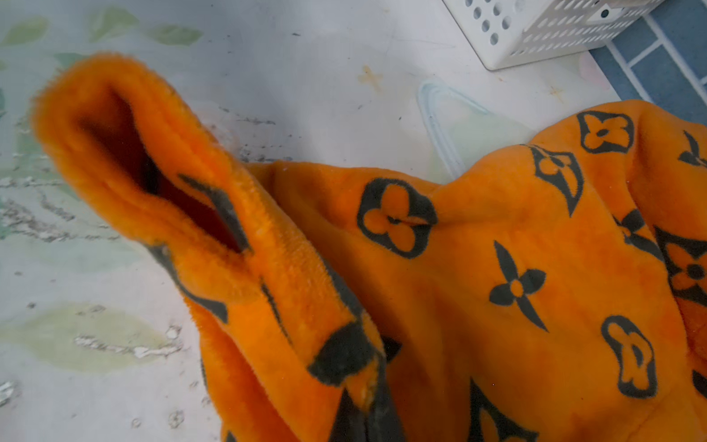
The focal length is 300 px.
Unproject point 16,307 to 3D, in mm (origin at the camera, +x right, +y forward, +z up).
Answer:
(-144, 130, -34)

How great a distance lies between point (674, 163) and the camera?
0.241m

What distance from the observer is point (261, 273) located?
0.088m

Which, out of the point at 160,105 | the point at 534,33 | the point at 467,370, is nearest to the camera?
the point at 160,105

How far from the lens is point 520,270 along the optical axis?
200 millimetres

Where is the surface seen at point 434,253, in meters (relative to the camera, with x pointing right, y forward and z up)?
(0.049, 0.181, -0.018)

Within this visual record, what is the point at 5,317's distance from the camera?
5.03 inches

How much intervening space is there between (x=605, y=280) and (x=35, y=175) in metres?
0.355

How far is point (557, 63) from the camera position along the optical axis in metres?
0.346

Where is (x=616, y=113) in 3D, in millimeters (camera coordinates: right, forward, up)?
(250, 282, 96)

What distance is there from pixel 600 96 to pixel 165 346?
1.568ft

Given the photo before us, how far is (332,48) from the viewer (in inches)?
9.45

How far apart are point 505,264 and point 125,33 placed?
27.8cm

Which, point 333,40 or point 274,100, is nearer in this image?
point 274,100

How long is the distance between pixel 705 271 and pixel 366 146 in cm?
25.8

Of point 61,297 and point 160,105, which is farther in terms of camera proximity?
point 61,297

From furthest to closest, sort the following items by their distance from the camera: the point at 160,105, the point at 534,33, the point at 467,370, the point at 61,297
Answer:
1. the point at 534,33
2. the point at 467,370
3. the point at 61,297
4. the point at 160,105

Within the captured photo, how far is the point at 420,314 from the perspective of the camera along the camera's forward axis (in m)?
0.161

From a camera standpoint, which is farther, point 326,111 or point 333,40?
point 333,40

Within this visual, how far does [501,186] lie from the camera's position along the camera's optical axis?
7.39 inches

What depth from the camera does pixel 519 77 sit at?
31.1 cm

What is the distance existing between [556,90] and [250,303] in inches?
14.95

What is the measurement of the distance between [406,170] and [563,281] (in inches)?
5.20
